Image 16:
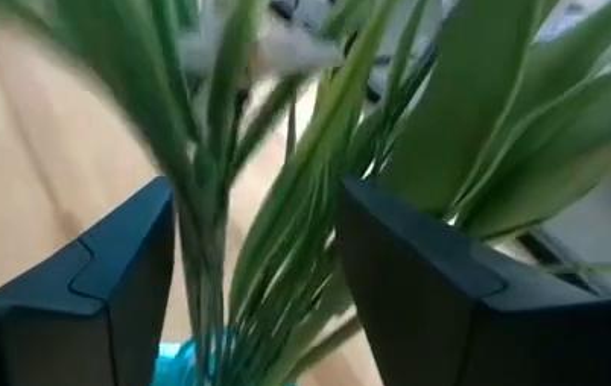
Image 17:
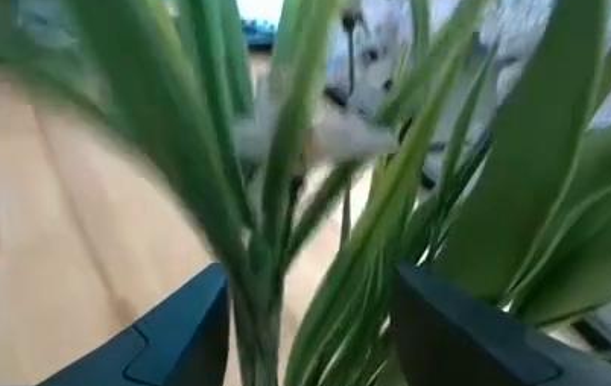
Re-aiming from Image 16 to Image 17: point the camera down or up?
up
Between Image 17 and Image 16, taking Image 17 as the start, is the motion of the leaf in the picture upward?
yes
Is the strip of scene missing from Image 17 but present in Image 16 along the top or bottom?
bottom
